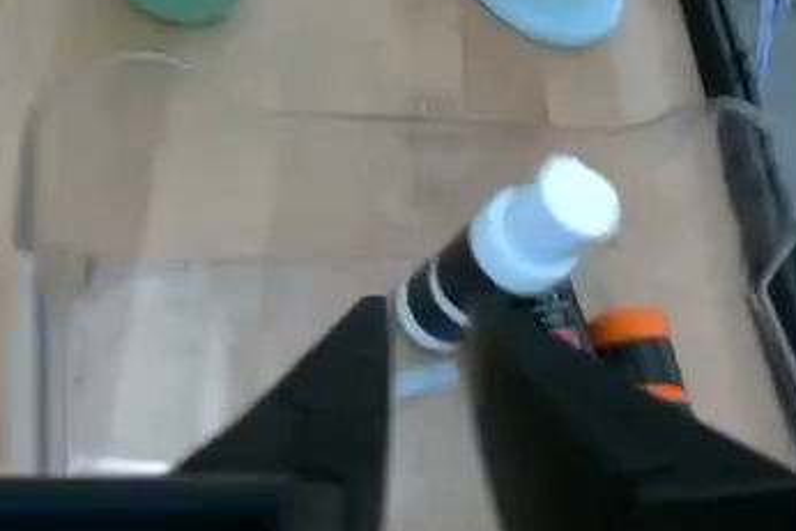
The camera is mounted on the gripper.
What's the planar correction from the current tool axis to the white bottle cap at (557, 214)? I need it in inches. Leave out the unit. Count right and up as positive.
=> [1.9, -0.9]
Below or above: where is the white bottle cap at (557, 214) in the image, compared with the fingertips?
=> above
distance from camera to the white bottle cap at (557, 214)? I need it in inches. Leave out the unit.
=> 8.3
